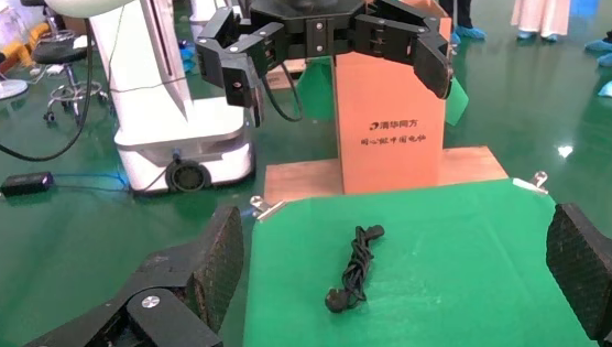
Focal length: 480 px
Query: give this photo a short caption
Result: bundled black cable on a green mat
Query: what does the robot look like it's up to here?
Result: probably getting ready to grasp something
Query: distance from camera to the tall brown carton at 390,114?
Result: I'd say 1.82 m.
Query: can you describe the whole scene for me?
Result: a coiled black power cord lies on a green cloth held down with metal clips, with dark gripper fingers on both sides of the view. behind it there's an orange-brown carton with chinese writing and another black robotic gripper hanging in front of it. the floor is shiny green, with a white wheeled base on the left and people's feet in blue shoe covers at the back.
